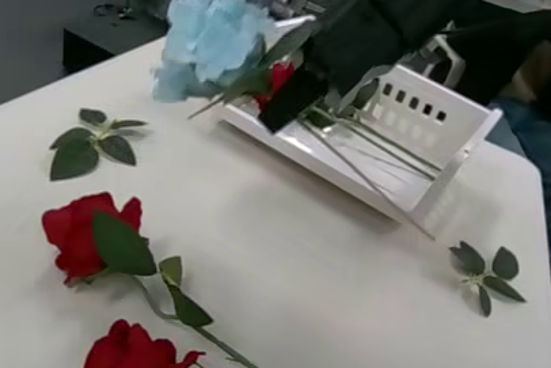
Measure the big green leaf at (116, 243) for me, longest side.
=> Looks like 66 millimeters.
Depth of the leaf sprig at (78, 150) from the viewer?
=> Close to 614 millimeters.
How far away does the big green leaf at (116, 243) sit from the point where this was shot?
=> 439 millimeters.
